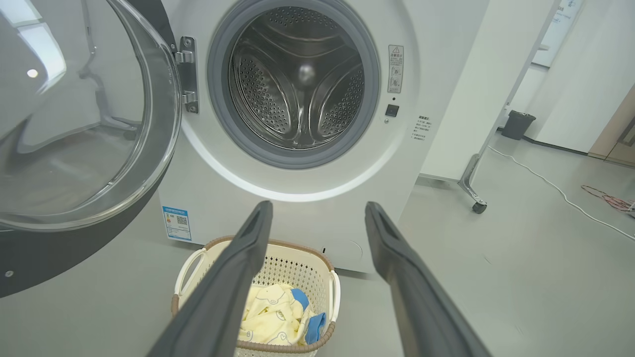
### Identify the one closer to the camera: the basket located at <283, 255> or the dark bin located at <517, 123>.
the basket

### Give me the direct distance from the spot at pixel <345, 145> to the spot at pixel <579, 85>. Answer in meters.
around 3.543 meters

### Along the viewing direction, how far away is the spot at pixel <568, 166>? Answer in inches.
around 81.4 inches

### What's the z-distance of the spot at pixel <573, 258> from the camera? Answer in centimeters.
around 91.5 centimeters

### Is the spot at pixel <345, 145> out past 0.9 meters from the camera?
nope

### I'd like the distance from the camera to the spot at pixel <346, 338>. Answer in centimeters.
around 52.9 centimeters

